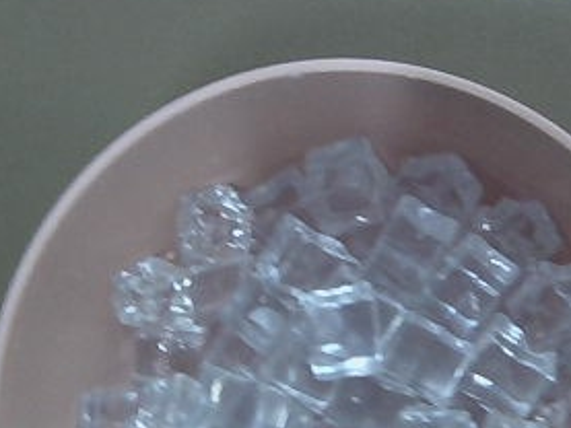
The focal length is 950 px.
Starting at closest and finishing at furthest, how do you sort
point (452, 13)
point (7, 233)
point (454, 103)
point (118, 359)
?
1. point (454, 103)
2. point (118, 359)
3. point (452, 13)
4. point (7, 233)

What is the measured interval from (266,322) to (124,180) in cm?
6.5

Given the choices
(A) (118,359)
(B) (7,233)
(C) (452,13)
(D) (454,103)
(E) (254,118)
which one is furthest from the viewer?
(B) (7,233)

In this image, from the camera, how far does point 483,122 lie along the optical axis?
268 mm

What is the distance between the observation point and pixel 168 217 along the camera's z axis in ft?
1.03

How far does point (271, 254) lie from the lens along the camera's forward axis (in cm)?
30.8

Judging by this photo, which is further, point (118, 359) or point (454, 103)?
point (118, 359)

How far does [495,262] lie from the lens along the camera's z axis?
0.962 ft

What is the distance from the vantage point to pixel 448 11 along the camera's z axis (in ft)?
1.17

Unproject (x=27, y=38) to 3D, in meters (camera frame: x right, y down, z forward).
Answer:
(-0.100, -0.069, 0.387)

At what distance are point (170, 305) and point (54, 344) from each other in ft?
0.13

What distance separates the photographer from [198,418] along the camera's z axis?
0.30 meters

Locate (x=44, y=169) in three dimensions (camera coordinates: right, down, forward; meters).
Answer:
(-0.093, -0.017, 0.380)

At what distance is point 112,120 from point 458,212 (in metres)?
0.15

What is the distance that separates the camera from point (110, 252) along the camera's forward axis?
0.30 m

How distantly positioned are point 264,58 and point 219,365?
12.3 centimetres

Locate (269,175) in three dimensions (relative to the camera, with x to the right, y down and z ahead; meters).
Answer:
(-0.005, -0.013, 0.317)

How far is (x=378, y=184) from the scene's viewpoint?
0.31m

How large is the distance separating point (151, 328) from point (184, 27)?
125 millimetres

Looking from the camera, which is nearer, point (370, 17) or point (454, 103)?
point (454, 103)

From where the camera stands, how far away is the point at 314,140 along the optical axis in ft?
1.01

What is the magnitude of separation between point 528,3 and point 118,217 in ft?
0.56

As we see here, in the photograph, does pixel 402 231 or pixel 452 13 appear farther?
pixel 452 13
